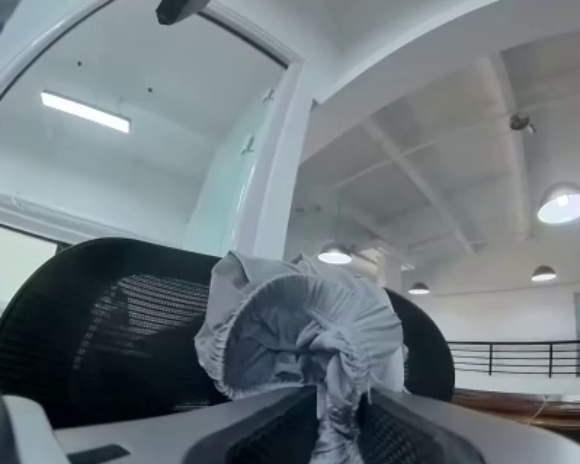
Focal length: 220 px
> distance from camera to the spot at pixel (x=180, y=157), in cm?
Around 328 centimeters.
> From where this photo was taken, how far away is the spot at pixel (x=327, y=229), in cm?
The spot at pixel (x=327, y=229) sits about 455 centimeters away.
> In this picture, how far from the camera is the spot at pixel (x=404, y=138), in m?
Roughly 2.58 meters from the viewpoint.
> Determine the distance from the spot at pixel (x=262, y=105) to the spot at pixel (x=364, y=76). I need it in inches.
My estimate is 18 inches.
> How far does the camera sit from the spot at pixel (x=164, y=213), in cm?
About 331 centimeters from the camera.
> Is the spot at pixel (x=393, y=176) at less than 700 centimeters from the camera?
yes
